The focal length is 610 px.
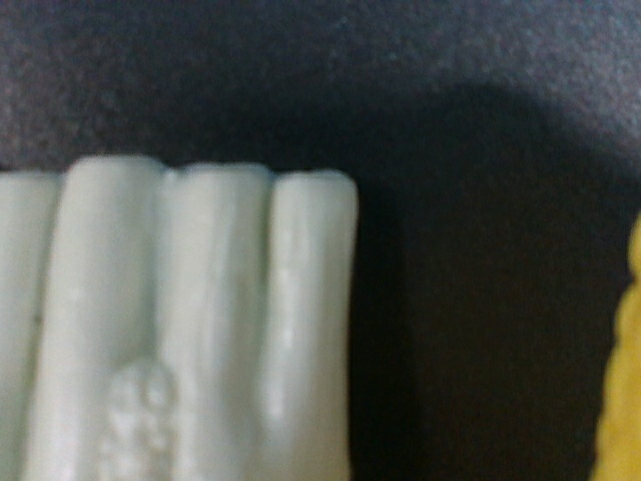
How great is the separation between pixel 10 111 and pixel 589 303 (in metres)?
0.069

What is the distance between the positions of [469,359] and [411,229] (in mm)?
16

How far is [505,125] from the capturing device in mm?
69

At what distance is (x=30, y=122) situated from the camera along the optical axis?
7.0 centimetres

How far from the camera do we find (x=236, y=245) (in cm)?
5.9

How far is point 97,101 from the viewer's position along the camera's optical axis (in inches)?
2.75

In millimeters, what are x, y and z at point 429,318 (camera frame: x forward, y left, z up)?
(70, -12, -9)

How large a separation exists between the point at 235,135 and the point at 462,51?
27 millimetres

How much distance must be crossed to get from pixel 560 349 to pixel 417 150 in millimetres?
28

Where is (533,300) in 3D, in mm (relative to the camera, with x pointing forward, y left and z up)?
(70, -24, -7)

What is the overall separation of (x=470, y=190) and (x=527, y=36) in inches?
0.72

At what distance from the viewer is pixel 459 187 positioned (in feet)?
0.228

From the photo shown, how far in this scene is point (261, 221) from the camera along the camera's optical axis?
6.0 cm

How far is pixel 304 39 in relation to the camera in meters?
0.069

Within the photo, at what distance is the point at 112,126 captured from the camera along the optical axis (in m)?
0.070

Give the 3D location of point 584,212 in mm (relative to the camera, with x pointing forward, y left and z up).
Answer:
(69, -30, 3)

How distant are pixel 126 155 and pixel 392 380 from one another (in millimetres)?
40

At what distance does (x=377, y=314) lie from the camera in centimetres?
7.0
